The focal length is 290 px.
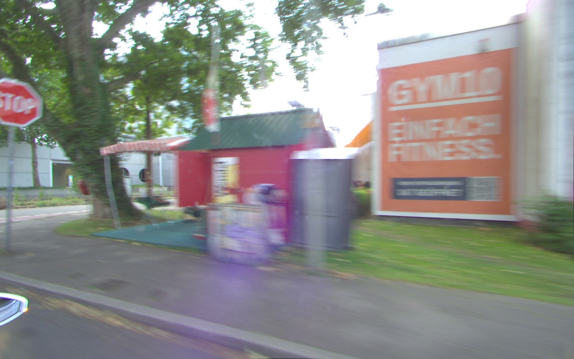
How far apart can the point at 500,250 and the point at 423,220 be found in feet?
13.4

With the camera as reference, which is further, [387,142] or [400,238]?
[387,142]

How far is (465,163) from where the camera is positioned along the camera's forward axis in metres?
10.2

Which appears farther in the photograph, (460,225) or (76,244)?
(460,225)

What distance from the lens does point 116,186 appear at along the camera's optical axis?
9.19 meters

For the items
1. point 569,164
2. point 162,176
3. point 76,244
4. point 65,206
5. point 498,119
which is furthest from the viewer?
point 162,176

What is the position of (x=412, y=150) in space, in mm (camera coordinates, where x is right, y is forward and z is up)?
(4616, 10833, 1221)

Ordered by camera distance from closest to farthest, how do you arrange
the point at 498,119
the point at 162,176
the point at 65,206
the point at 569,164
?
the point at 569,164 < the point at 498,119 < the point at 65,206 < the point at 162,176

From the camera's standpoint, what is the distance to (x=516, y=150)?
9.58 metres

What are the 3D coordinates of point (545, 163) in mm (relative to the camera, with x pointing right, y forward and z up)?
(6576, 7469, 521)

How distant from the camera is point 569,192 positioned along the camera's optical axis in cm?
753

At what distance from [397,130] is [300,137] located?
20.6 ft

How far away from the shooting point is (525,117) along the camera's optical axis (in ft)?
30.0

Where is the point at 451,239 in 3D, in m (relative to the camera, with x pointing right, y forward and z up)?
(4.40, 7.86, -1.41)

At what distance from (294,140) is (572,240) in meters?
6.59

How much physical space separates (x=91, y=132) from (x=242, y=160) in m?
5.10

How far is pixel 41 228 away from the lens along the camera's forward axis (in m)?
9.08

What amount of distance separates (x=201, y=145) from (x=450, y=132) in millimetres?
8450

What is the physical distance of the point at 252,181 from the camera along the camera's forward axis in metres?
6.64

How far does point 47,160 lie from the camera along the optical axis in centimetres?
3915

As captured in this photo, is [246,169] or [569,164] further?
[569,164]

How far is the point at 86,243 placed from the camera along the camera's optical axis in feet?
21.9

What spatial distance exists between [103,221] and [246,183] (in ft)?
16.9
